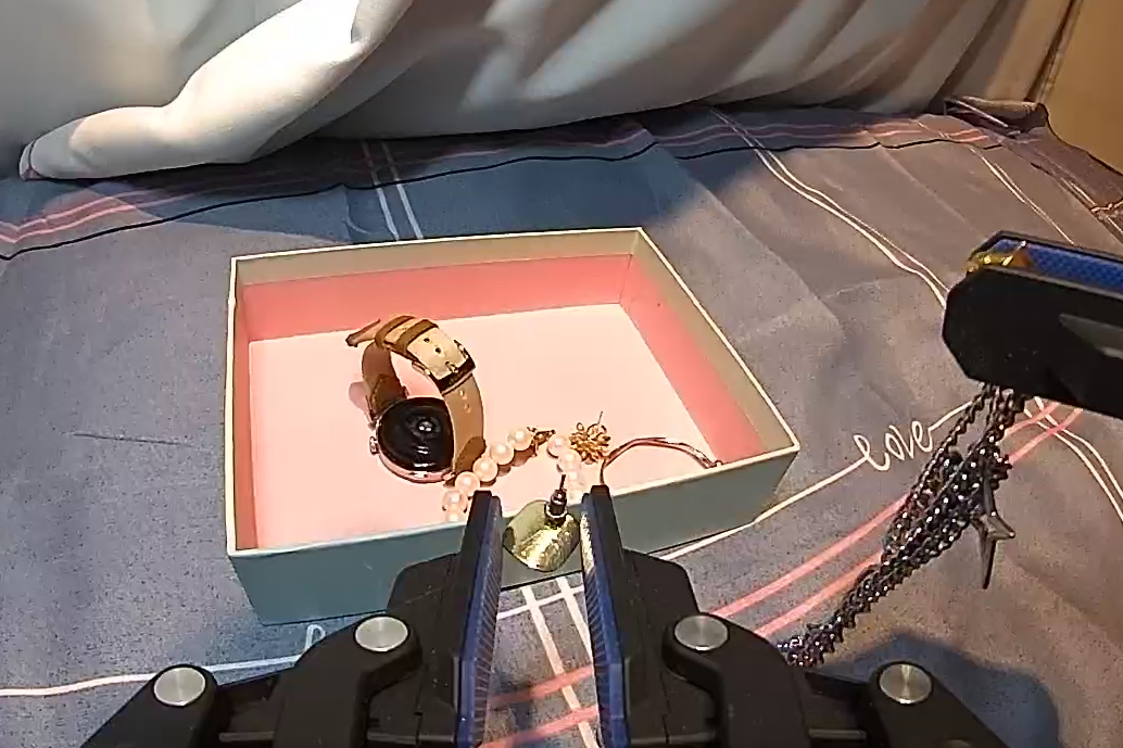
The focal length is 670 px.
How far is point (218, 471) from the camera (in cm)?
23.7
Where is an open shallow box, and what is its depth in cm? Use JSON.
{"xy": [773, 465], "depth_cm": 22.9}
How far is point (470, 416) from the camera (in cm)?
24.1
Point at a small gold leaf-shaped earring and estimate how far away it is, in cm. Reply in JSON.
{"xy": [542, 537], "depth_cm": 12.2}
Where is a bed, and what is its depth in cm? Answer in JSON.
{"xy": [2, 476], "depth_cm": 21.1}
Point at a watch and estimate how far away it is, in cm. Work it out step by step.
Pixel: (420, 416)
Edge pixels: (402, 316), (438, 480)
Size in the image = √((438 − 402)² + (480 − 316)²) = 168 px
Physical size ≈ 6.5 cm
Depth = focal length × physical size / size in the image = 670 × 6.5 / 168 = 25.9 cm
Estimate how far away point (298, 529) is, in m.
0.227
